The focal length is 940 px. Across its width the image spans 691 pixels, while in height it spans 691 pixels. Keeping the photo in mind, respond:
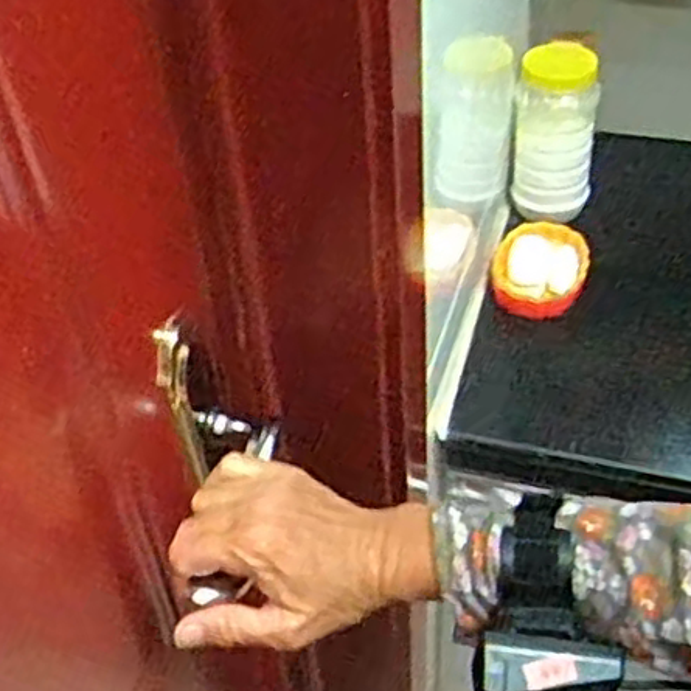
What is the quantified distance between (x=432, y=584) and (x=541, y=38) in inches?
28.89

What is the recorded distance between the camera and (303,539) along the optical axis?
490 mm

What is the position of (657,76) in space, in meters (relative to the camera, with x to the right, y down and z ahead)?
(0.347, -0.299, 1.047)

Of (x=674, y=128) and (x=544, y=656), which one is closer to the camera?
(x=544, y=656)

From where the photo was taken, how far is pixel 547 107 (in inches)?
37.36

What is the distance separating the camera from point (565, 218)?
101.9 cm

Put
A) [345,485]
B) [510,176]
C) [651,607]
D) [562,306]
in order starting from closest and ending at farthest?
1. [651,607]
2. [345,485]
3. [562,306]
4. [510,176]

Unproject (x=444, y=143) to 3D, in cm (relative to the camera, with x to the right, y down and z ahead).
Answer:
(10.8, -21.9, 101.5)

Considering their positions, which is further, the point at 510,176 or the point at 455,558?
the point at 510,176

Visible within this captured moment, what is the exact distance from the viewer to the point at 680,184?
115.9cm

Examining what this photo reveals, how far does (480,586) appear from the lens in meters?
0.478

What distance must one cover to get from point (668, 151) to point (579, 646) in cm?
84.1

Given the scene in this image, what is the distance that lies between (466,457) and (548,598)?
1.151 ft

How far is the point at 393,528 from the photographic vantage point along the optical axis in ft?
1.686

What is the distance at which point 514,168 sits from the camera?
40.07 inches

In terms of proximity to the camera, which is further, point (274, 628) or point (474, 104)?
point (474, 104)

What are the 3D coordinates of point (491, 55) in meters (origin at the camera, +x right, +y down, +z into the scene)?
(0.149, -0.296, 0.953)

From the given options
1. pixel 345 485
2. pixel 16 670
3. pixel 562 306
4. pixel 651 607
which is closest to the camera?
pixel 651 607

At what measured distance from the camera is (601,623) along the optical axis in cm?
46.9

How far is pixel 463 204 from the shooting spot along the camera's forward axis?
1066mm

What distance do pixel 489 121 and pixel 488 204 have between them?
0.102 metres

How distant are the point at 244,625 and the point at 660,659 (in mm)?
205

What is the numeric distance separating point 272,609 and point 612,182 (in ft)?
2.789
